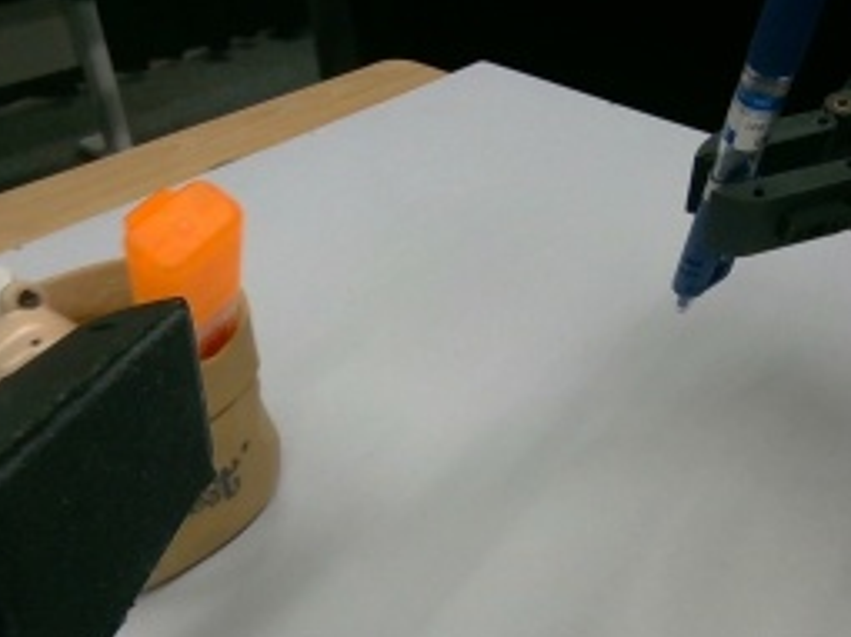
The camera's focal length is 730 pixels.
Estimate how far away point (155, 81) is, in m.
2.19
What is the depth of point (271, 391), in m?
0.30
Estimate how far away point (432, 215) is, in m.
0.42
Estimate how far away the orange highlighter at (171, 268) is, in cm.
15.9
